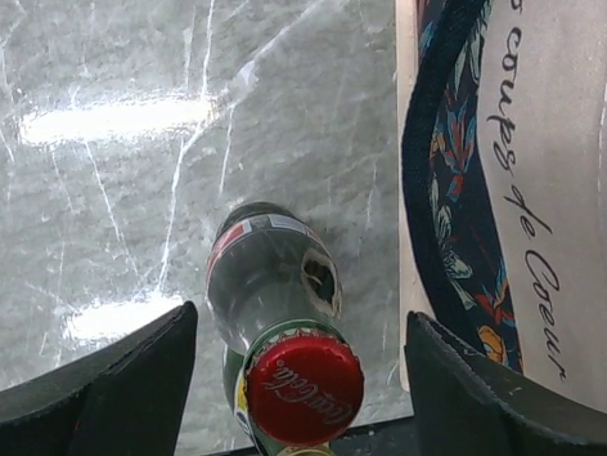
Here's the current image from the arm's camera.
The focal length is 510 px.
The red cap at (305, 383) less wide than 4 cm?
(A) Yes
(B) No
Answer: (A) Yes
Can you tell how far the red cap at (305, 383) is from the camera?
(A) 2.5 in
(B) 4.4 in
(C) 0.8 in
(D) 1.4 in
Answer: (B) 4.4 in
